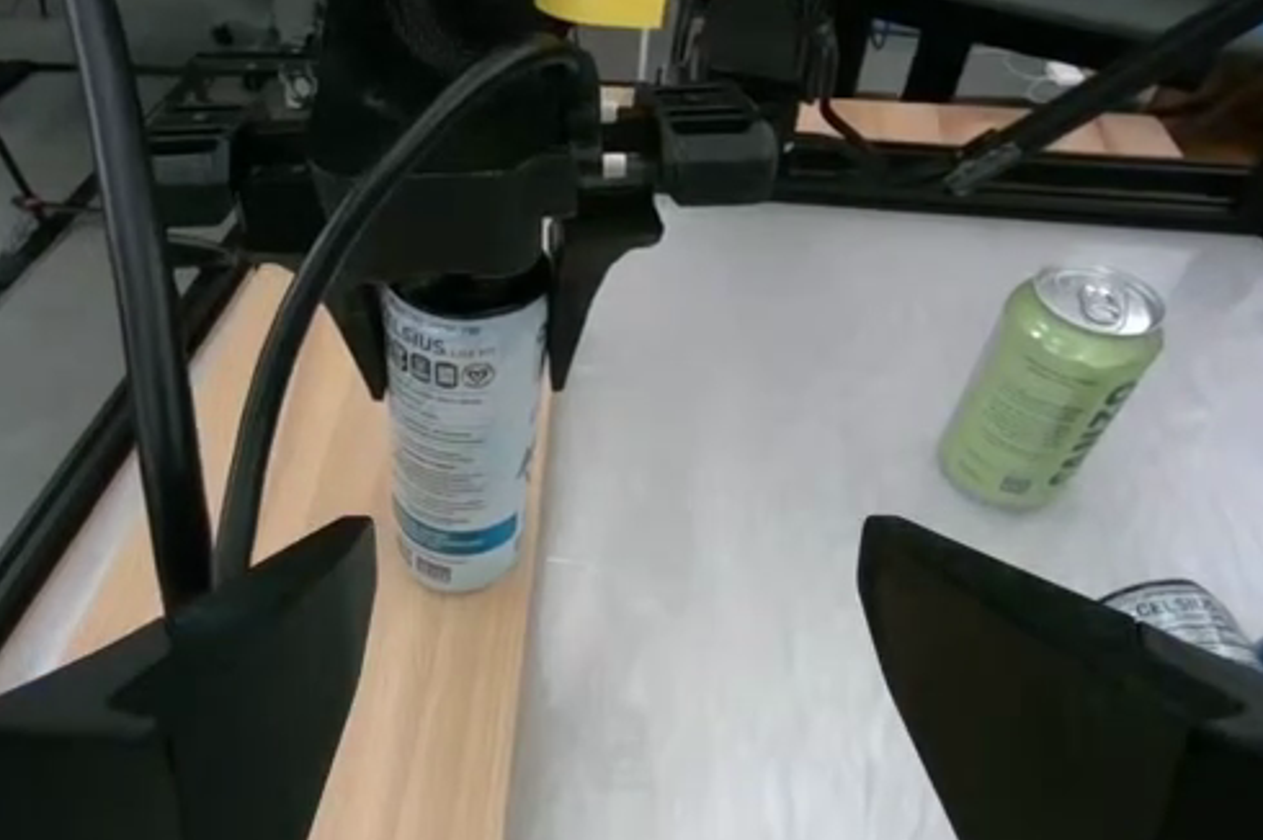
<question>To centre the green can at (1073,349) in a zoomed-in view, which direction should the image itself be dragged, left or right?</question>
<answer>Left</answer>
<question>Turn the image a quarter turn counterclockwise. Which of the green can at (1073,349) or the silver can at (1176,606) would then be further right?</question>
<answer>The silver can</answer>
